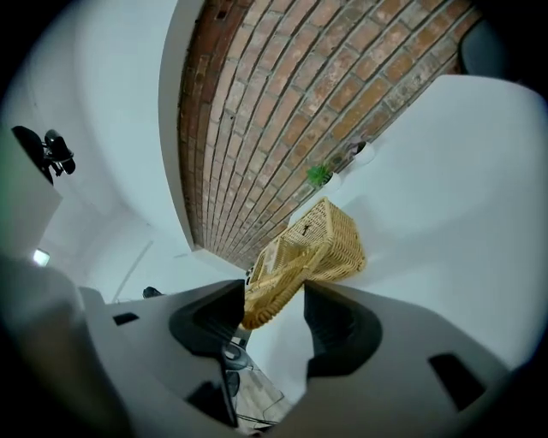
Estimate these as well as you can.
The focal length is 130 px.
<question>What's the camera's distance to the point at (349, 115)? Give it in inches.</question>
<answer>11.1 inches.</answer>
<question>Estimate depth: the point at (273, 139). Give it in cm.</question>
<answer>41.8 centimetres.</answer>
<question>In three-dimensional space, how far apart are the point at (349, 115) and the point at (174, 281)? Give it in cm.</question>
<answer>244.2 centimetres.</answer>
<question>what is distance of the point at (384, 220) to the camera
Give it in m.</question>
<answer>0.191 metres.</answer>
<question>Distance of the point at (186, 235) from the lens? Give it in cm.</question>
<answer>126.2 centimetres.</answer>
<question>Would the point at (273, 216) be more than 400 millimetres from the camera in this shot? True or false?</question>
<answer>True.</answer>
